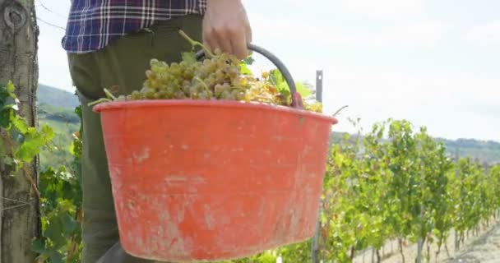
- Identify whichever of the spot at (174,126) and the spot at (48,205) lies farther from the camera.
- the spot at (48,205)
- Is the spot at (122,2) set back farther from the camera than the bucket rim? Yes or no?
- yes
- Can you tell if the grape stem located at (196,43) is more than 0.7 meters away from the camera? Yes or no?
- yes
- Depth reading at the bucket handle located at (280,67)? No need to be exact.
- 1.6 meters
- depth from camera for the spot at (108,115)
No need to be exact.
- 1.5 meters
